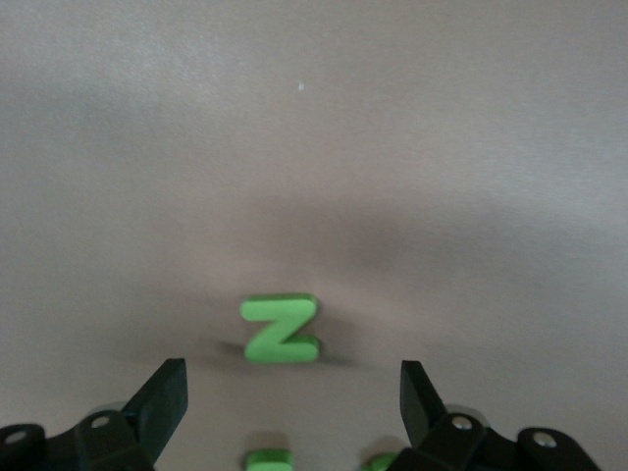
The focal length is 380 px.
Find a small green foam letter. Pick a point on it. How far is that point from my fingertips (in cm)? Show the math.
Where the fingertips would meet: at (293, 383), depth ≈ 16.4 cm
Small green foam letter: at (278, 343), depth ≈ 16.7 cm
Ahead = object depth - fingertip depth = 16.7 - 16.4 = 0.3 cm
Right of the fingertips ≈ -0.7 cm
Down from the fingertips ≈ -1.6 cm
Total distance = √(ahead² + right² + down²) = √(0.3² + (-0.7)² + (-1.6)²) = 1.8 cm
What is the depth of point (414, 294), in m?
0.171
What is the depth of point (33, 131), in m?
0.153
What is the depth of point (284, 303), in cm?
16.3
